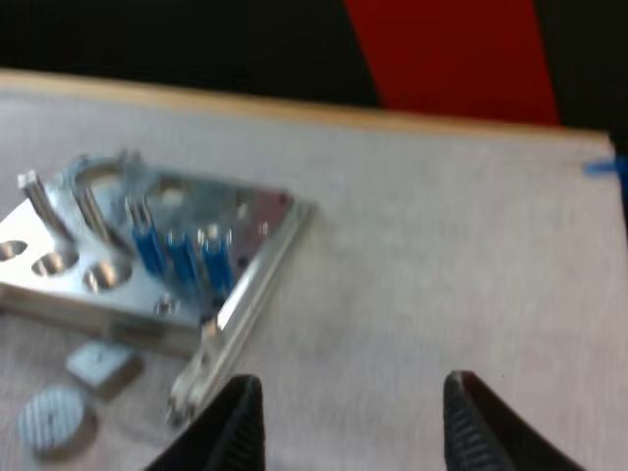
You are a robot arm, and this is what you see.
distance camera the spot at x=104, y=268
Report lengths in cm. 51.0
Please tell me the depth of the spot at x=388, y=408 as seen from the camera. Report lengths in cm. 46.3
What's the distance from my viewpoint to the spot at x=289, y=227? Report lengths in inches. 22.6
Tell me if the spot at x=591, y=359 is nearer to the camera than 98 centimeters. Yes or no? Yes
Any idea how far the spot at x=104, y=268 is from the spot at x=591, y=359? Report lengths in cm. 41.1
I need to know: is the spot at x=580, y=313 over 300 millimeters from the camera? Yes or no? Yes
